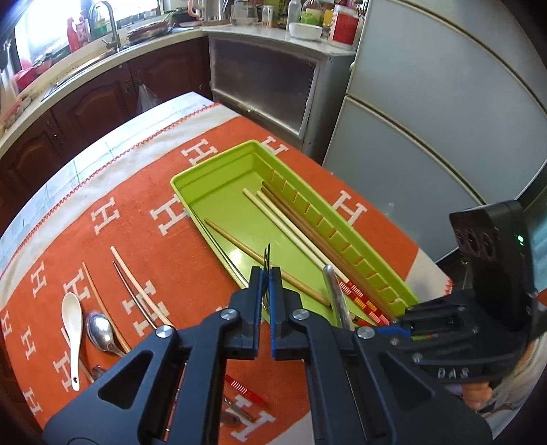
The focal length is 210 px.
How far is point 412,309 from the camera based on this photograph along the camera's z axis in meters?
0.142

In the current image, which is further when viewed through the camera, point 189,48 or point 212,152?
point 189,48

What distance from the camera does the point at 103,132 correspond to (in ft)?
2.099

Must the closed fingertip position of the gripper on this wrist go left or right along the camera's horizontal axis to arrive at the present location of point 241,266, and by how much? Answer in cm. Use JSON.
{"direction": "left", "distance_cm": 2.7}

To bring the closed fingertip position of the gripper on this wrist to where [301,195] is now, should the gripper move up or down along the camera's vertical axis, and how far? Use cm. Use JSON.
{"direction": "up", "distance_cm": 5.6}

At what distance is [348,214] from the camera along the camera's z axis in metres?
0.255

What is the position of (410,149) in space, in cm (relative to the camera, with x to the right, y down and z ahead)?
(37.2, -17.0, 43.5)

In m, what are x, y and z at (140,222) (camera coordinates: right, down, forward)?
(-0.160, 0.010, 0.229)

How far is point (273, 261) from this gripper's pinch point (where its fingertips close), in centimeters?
8.7

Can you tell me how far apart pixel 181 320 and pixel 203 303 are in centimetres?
3.0

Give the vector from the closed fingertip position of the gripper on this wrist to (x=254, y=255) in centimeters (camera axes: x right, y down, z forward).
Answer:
(-1.4, 0.8, 8.5)

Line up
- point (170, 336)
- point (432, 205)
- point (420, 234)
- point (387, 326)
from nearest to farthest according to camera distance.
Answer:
point (170, 336) → point (387, 326) → point (432, 205) → point (420, 234)

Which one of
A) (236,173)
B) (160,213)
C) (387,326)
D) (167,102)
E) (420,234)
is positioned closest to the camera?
(387,326)

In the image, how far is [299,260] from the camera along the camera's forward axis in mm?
219

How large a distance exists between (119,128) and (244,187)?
344 mm

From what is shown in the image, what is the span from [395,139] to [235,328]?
22.53 inches

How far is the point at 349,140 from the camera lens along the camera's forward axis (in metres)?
0.576

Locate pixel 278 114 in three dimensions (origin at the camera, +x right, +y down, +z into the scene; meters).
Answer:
(0.038, -0.368, 0.709)

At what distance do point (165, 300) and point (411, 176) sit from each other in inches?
23.94

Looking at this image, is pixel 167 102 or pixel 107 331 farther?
pixel 167 102

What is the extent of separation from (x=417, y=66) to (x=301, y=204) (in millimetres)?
447

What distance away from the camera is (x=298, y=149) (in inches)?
29.39

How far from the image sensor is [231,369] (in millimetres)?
154

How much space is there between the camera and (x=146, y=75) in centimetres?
62.7

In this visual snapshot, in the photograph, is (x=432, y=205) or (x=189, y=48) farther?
(x=189, y=48)

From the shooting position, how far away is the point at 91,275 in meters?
0.183

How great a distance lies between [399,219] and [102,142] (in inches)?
32.69
